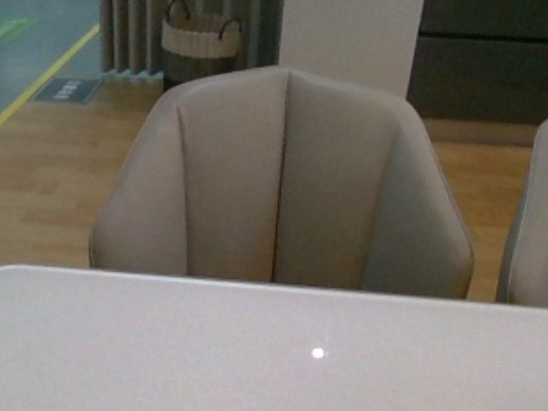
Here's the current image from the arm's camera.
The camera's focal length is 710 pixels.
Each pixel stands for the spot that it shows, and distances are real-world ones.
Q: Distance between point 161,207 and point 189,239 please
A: Roughly 7.2 centimeters
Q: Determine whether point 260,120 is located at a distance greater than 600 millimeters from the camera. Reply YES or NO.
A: YES
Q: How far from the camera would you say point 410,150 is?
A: Roughly 91.9 centimeters
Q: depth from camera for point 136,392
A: Roughly 63.6 centimeters
